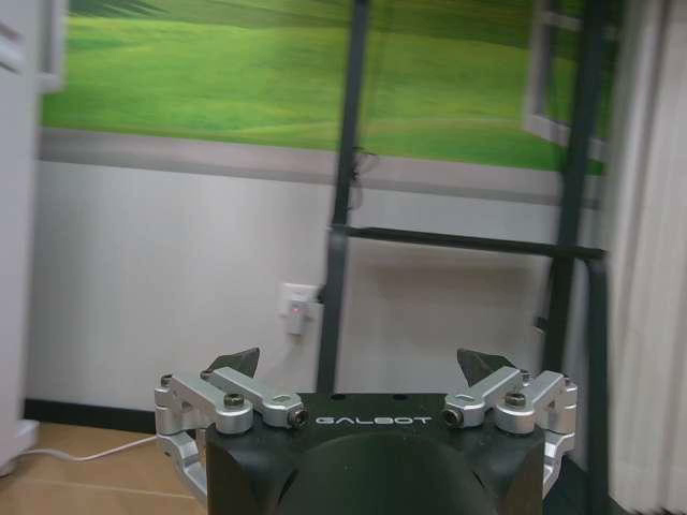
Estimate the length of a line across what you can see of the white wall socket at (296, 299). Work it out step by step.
Real span ≈ 9.0 cm
Opposite edges: (279, 299), (314, 301)
Span in pixels = √((314 - 279)² + (301 - 299)²) = 35 px
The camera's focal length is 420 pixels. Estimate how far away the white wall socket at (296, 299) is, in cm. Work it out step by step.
Distance = focal length · real span / span in pixels = 420 · 9.0 / 35 = 108.0 cm
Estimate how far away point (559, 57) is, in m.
1.02
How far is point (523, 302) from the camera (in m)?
1.06
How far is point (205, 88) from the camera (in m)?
1.05
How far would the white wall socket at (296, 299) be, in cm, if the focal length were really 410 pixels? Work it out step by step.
Distance = focal length · real span / span in pixels = 410 · 9.0 / 35 = 105.4 cm
